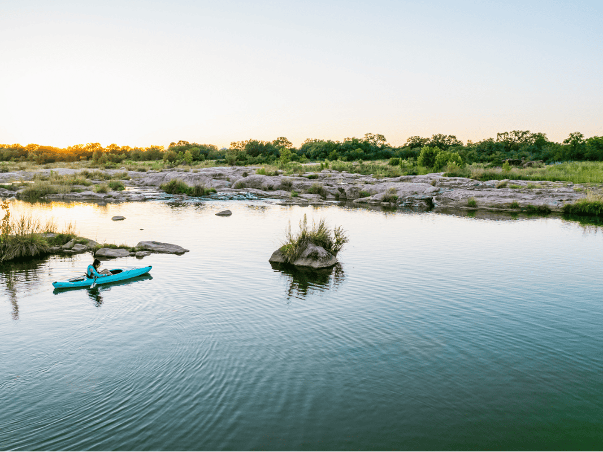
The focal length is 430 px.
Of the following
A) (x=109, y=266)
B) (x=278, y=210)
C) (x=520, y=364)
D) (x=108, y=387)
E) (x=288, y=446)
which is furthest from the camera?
(x=278, y=210)

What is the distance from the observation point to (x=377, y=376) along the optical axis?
21.2ft

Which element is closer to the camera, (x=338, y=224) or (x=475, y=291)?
(x=475, y=291)

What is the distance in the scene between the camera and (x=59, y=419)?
17.0 ft

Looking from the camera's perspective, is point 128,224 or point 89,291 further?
point 128,224

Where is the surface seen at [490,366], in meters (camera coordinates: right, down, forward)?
(3.03, 2.27, 6.92)

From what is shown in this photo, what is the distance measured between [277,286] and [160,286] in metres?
2.98

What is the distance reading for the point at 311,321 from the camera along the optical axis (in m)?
8.68

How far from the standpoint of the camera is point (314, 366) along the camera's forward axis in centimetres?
671

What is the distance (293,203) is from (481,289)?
22.7 meters

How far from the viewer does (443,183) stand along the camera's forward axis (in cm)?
3980

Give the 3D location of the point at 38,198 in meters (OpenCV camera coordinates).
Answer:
(-20.70, -2.20, 32.97)

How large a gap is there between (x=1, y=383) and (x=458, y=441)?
619cm

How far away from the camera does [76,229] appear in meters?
18.4

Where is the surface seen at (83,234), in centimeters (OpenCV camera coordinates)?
(-897, 34, 1730)

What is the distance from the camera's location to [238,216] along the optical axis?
24.5 meters

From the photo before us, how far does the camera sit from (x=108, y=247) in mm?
14464

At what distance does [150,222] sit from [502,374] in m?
18.1

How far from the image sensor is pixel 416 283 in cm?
1140

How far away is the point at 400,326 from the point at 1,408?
6.57m

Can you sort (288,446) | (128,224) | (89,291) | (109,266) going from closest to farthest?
1. (288,446)
2. (89,291)
3. (109,266)
4. (128,224)

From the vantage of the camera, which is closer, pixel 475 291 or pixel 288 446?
pixel 288 446

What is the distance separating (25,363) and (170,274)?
17.4 feet
